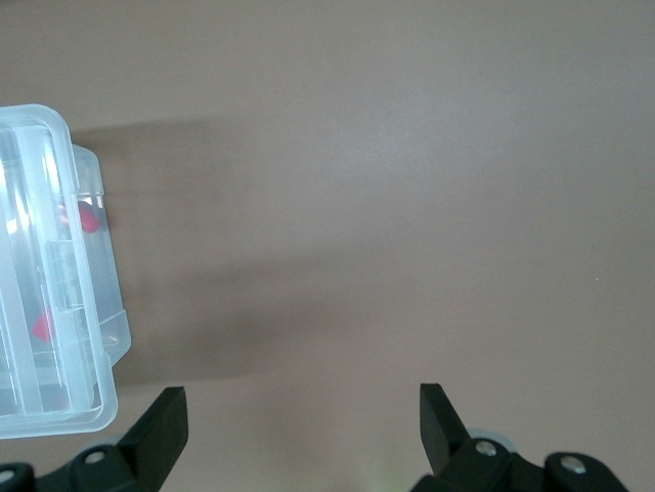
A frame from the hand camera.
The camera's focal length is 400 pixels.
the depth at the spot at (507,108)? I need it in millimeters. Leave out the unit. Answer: 535
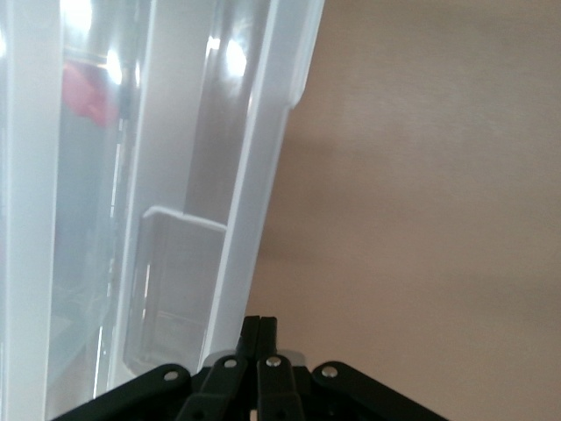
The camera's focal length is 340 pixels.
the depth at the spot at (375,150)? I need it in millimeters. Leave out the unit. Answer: 286
